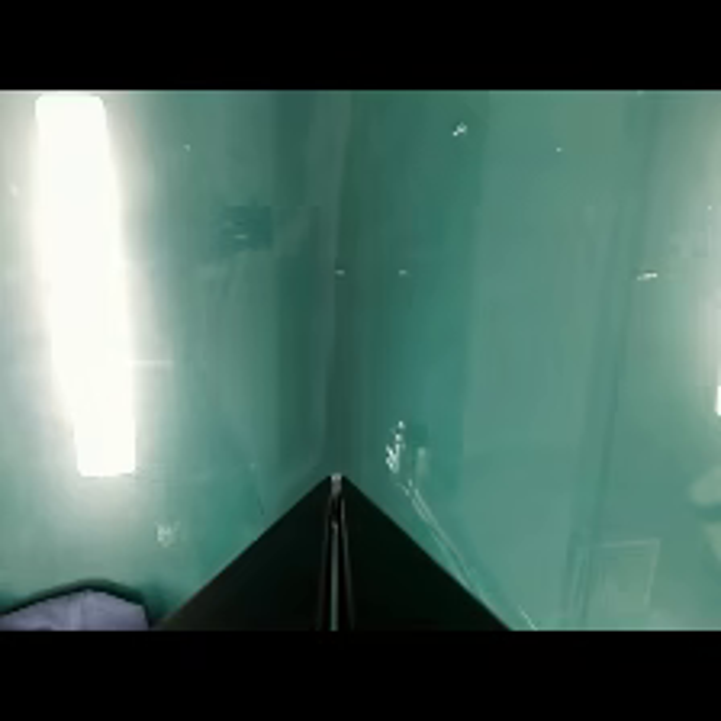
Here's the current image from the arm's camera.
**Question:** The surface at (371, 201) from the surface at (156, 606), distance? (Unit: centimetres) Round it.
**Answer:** 25 centimetres

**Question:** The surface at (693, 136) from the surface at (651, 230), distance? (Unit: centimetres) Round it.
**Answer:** 5 centimetres

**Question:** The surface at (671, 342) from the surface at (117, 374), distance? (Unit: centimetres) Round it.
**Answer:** 30 centimetres

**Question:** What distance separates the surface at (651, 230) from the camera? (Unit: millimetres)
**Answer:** 414 millimetres

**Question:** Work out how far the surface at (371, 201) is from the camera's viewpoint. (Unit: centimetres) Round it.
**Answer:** 39 centimetres

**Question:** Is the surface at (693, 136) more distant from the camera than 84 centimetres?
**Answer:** No

